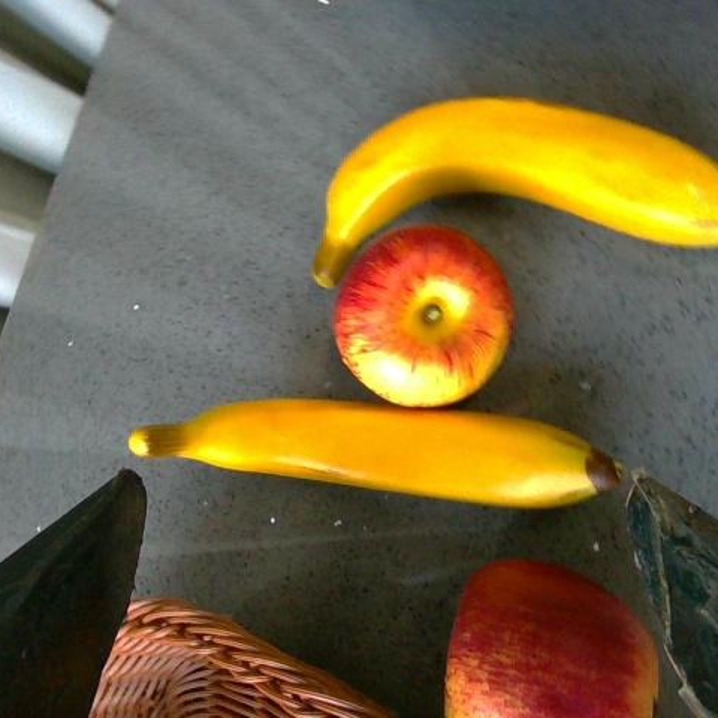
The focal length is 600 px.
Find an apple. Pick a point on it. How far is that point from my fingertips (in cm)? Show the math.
Where the fingertips would meet: pixel (378, 493), depth ≈ 10.2 cm
Apple: pixel (552, 643), depth ≈ 17.8 cm
Forward = object depth − fingertip depth = 17.8 − 10.2 = 7.6 cm
Right of the fingertips ≈ 5.9 cm
Down from the fingertips ≈ 6.1 cm
Total distance = √(forward² + right² + down²) = √(7.6² + 5.9² + 6.1²) = 11.4 cm
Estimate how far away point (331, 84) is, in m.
0.366
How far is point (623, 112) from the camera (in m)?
0.263
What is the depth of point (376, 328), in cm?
22.7
